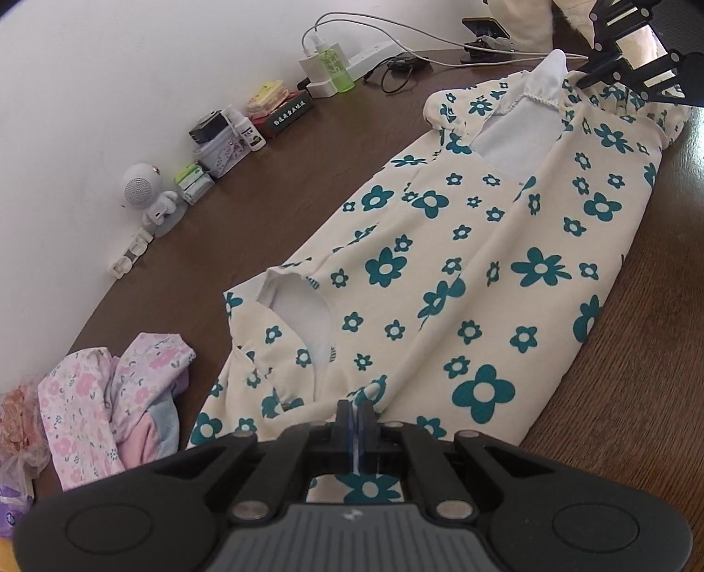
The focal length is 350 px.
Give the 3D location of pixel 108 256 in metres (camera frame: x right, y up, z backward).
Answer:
(-0.450, 0.069, -0.527)

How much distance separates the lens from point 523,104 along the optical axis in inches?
11.22

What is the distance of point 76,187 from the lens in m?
0.444

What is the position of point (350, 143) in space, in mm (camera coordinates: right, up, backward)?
(-2, 177, -406)

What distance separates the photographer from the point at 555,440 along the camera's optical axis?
0.136 metres

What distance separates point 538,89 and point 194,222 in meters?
0.488

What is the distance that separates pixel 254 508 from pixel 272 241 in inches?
12.13

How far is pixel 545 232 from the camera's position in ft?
0.598

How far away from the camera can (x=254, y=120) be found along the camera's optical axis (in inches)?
22.39

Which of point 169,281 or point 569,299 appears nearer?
point 569,299

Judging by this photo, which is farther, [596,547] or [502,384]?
[502,384]

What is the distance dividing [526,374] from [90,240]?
670 mm

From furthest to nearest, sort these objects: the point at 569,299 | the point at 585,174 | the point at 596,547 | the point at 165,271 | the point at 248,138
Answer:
the point at 248,138, the point at 165,271, the point at 585,174, the point at 569,299, the point at 596,547

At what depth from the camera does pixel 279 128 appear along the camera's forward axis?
549 mm

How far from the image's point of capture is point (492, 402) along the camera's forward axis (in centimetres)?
15.0

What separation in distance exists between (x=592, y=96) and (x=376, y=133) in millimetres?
253

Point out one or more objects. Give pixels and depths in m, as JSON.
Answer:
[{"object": "bench", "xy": [261, 186], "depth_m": 0.443}, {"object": "flowered garment", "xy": [470, 269], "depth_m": 0.183}]

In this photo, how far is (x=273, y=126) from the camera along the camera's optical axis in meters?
0.543
